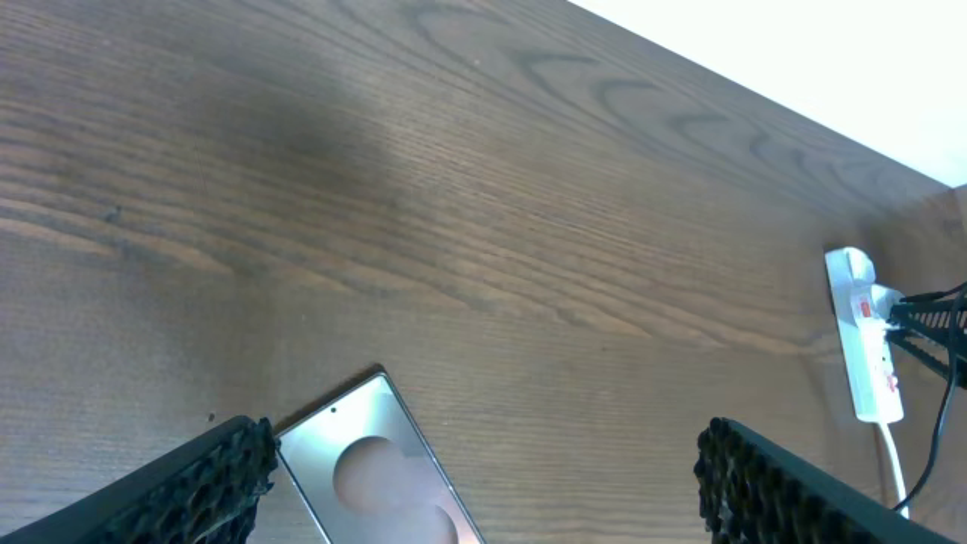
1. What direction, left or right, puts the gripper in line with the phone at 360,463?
left
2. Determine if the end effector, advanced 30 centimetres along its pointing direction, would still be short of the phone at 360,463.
No.
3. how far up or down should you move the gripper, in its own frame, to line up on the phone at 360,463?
16.9 centimetres down.
